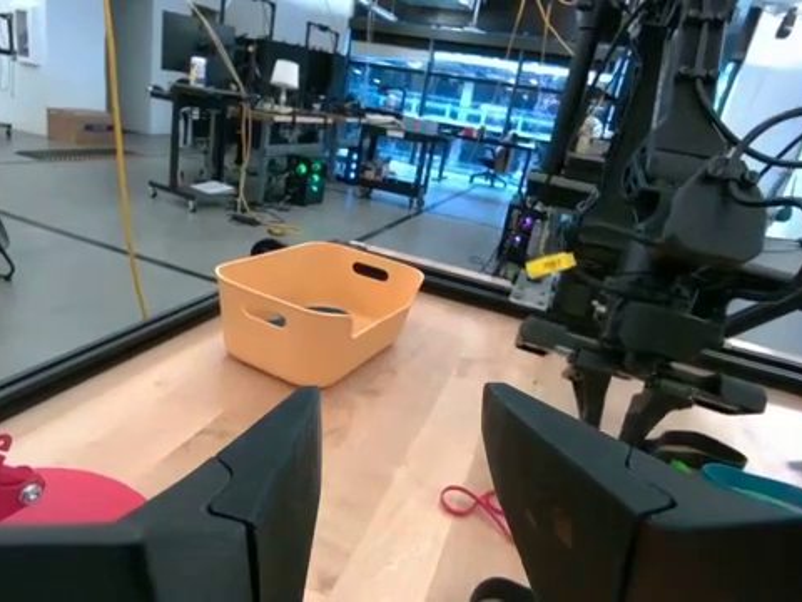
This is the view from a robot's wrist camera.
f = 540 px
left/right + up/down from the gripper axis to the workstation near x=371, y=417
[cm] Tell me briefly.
Move 0.7 cm right and 18.0 cm down.
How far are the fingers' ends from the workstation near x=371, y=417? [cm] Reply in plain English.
Straight-line range from the fingertips to the workstation near x=371, y=417: 33.9 cm.
